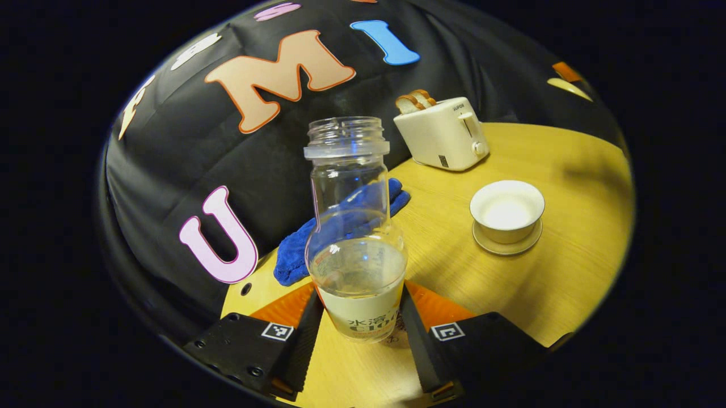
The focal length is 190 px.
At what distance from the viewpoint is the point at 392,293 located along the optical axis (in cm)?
9.3

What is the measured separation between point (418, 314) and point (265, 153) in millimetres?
471

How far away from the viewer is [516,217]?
162 mm

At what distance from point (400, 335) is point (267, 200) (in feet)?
1.500

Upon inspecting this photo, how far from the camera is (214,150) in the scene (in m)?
0.337

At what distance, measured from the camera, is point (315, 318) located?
0.317ft

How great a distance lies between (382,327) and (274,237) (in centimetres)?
47.5

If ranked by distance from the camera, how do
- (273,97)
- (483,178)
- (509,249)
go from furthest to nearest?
(273,97), (483,178), (509,249)

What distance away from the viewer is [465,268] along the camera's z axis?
0.173m

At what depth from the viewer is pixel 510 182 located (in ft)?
0.571

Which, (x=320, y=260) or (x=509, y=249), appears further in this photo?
(x=509, y=249)

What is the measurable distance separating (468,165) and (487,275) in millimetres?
256

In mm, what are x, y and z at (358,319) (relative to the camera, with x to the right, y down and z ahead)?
(-3, 81, 94)

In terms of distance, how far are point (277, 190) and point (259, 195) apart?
0.054m

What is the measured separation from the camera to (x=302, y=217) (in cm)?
49.8

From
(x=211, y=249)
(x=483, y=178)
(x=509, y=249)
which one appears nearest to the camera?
(x=509, y=249)

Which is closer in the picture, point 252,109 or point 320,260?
point 320,260

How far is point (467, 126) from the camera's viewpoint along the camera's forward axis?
0.275 m

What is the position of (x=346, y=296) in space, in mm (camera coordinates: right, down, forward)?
(-8, 54, 86)

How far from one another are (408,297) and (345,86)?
20.92 inches

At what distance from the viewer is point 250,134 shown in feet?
1.169

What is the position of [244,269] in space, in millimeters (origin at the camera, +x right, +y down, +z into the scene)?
(-336, 204, 410)

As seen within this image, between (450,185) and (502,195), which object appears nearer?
(502,195)
